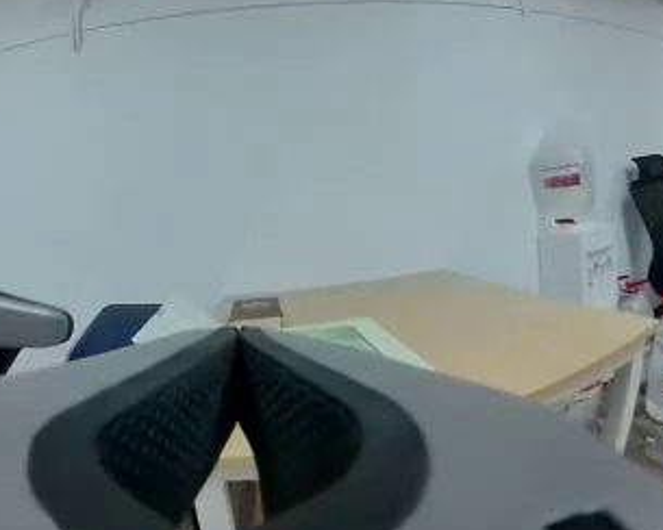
> How much distance separates the camera from the point at x=442, y=96 (m)? Format: JSON
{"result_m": 1.52}
> Work out how far the box at x=355, y=333 is from the camera's viewpoint. I need it in m. Format: JSON
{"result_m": 0.84}
